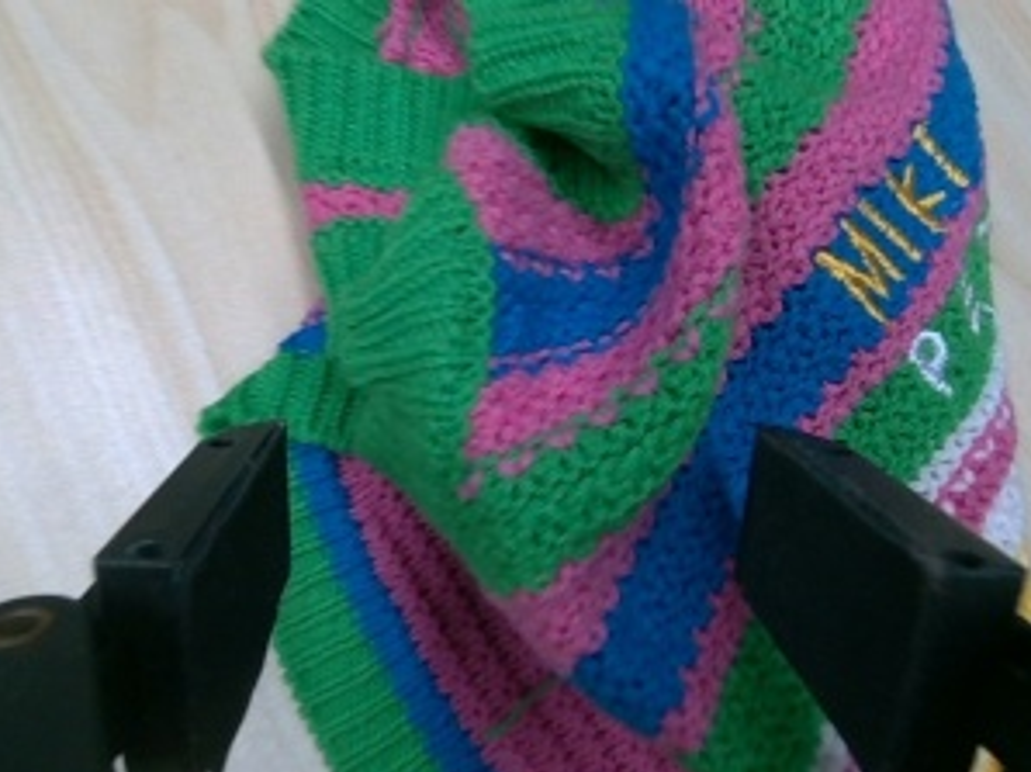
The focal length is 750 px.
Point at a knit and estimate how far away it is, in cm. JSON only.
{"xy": [610, 431], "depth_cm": 8.3}
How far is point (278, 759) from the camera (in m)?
0.13
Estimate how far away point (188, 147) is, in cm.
15.2
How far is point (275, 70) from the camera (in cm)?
15.0
